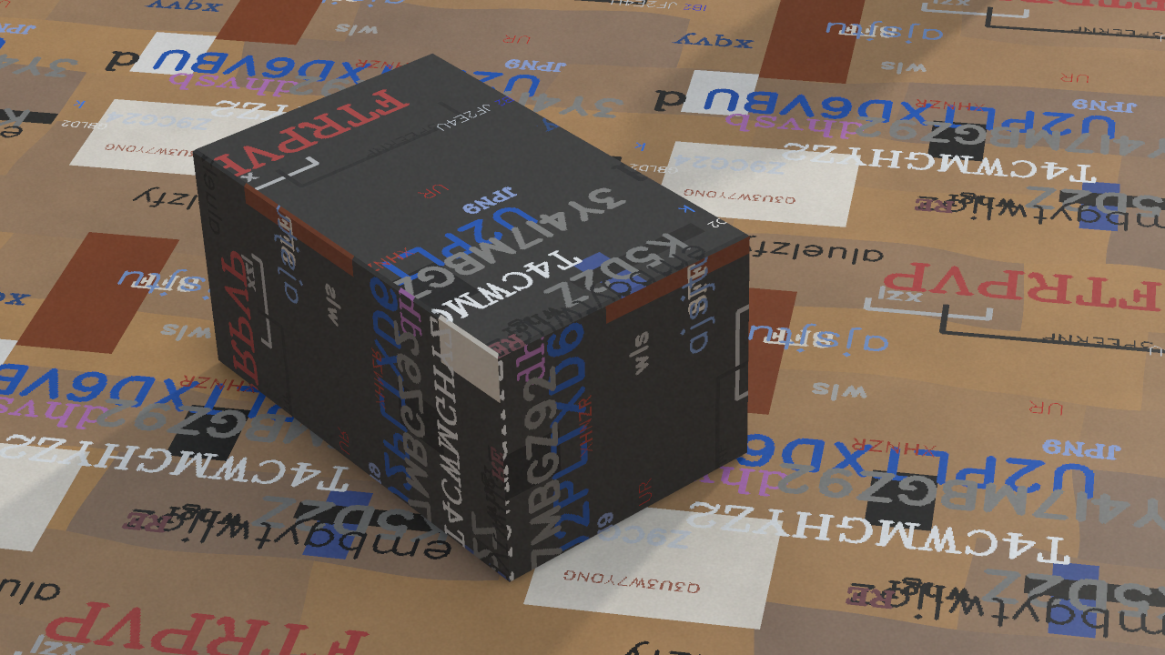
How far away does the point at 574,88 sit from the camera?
2.849ft

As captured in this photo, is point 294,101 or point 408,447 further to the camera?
point 294,101

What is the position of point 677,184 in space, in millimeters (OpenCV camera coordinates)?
(29, -44, 816)

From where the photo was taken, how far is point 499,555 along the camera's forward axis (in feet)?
2.157

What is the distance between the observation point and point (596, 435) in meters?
0.657

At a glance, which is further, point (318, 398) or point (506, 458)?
point (318, 398)

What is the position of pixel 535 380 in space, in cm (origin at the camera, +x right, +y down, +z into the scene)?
(-1.1, 1.3, 63.3)

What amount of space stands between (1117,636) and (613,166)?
175 millimetres

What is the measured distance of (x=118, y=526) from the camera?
683 mm

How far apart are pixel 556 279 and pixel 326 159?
86mm

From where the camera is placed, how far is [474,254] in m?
0.658

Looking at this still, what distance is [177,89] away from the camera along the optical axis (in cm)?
87.5

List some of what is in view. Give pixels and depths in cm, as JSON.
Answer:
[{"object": "box", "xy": [478, 307], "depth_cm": 63.8}]

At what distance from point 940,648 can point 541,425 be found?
109 millimetres

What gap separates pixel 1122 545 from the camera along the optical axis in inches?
26.21

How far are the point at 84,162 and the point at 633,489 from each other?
252 millimetres

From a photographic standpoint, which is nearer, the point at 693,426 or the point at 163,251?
the point at 693,426

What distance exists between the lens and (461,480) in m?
0.658
